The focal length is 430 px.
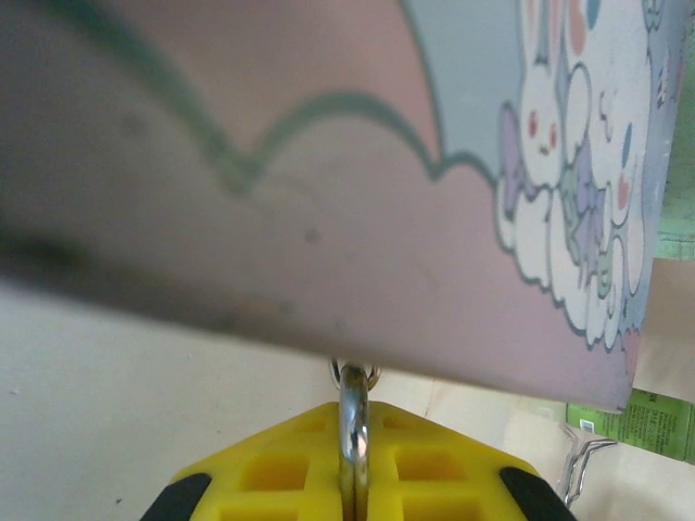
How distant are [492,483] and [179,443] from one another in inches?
2.73

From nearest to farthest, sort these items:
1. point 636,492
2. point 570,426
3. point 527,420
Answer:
point 527,420 → point 570,426 → point 636,492

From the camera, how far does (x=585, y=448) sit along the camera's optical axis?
18.37 inches

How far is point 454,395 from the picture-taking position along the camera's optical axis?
0.671ft

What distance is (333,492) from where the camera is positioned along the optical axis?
0.187 feet

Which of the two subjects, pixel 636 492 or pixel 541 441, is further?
pixel 636 492

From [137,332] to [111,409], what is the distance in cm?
1.6

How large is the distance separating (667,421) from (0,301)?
43.9cm

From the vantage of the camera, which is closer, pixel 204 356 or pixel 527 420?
pixel 204 356

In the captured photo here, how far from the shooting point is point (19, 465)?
0.072m

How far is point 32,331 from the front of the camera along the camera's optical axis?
2.82 inches

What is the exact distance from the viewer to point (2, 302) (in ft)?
0.223

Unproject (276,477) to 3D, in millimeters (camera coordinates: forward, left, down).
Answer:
(63, 11, 32)

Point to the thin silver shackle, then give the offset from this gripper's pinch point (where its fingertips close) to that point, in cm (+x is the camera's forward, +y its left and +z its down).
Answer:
(353,429), offset (-3.1, 0.1, -1.0)

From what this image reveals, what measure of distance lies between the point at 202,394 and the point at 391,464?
5.3cm

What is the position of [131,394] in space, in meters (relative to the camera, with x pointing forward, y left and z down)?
(0.086, 0.044, 0.027)

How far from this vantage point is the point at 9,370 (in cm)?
7.0

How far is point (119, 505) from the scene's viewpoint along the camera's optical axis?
0.087 m
